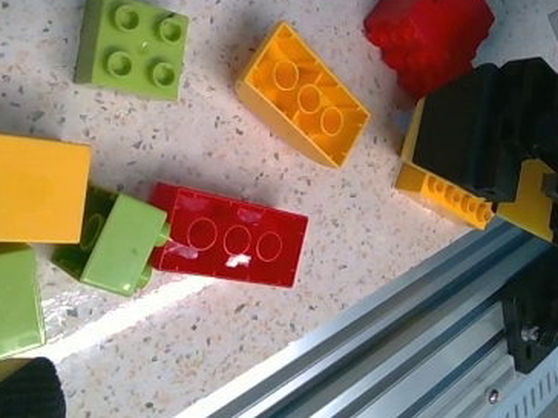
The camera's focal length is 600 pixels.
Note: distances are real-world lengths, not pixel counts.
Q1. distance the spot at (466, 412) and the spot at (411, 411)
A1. 2.1 inches

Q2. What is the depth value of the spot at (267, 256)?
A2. 9.9 inches

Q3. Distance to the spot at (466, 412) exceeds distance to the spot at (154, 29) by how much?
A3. 6.8 inches

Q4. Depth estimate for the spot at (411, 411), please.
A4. 14.0 inches

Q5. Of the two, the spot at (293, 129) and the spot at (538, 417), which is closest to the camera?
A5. The spot at (293, 129)

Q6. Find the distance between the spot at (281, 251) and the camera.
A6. 10.0 inches

